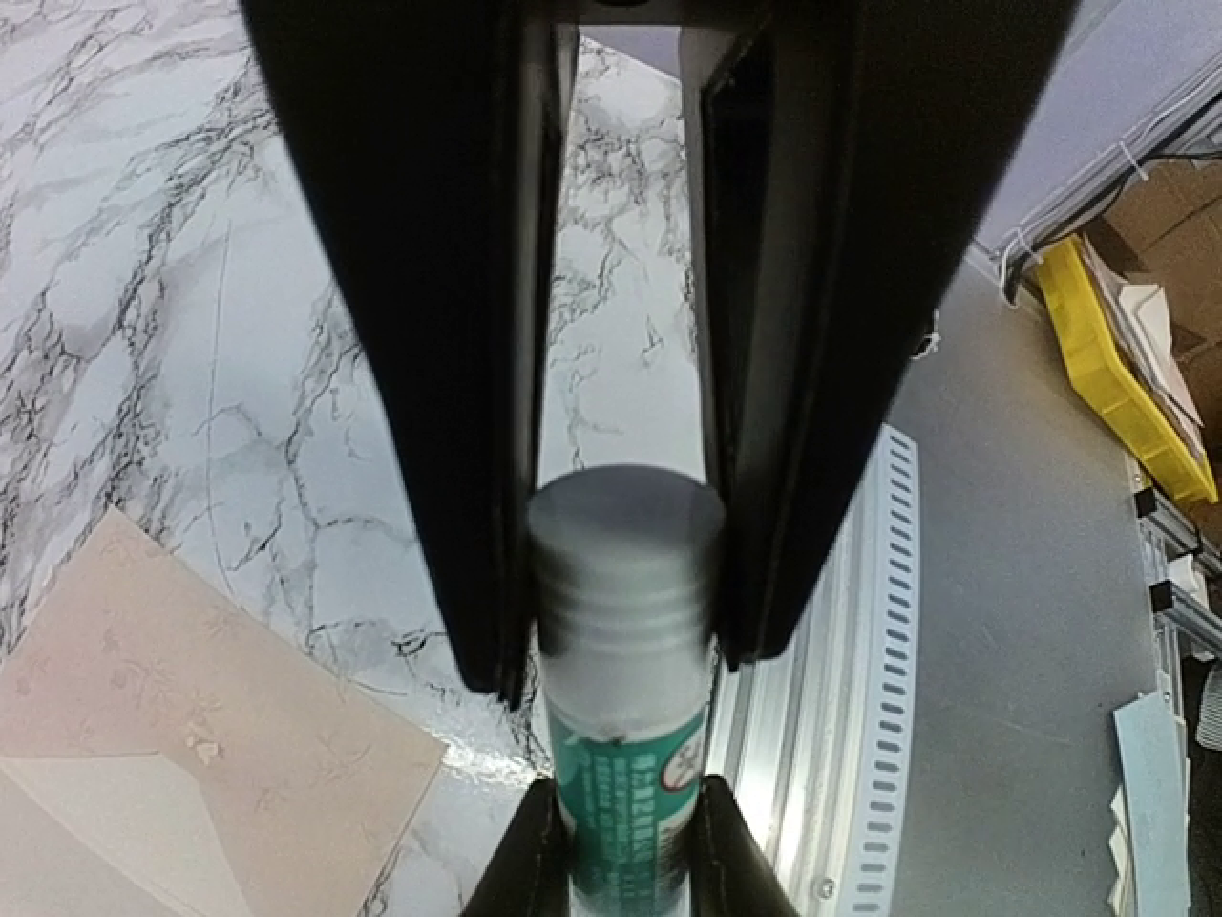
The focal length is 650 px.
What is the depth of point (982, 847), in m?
0.294
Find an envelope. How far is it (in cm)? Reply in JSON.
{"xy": [193, 772], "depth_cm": 17.6}
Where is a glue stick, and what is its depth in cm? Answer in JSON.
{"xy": [625, 535], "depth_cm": 5.6}
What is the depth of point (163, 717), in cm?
17.9
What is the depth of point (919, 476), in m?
0.387
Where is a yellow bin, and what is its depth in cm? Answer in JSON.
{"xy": [1100, 377], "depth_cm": 51.5}
